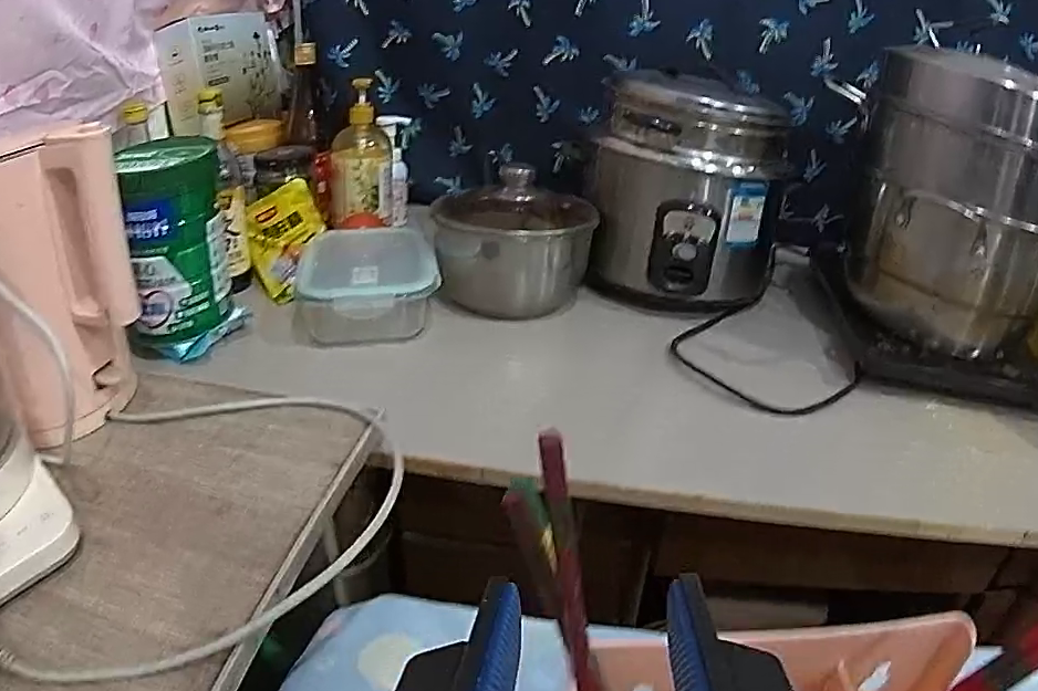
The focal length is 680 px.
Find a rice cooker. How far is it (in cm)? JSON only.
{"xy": [691, 156], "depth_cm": 67.9}
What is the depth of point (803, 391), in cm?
66.9
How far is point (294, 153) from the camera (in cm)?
74.0
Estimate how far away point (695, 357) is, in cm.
70.5
